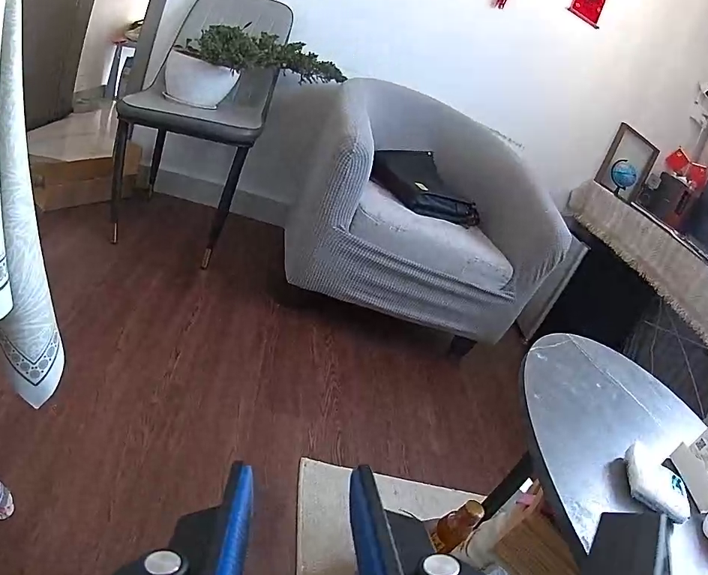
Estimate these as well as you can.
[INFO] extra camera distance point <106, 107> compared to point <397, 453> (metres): 1.56
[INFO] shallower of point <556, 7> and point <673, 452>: point <673, 452>
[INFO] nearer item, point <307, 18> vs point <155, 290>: point <155, 290>
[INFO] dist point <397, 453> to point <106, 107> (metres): 2.77
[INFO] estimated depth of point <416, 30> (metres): 1.44
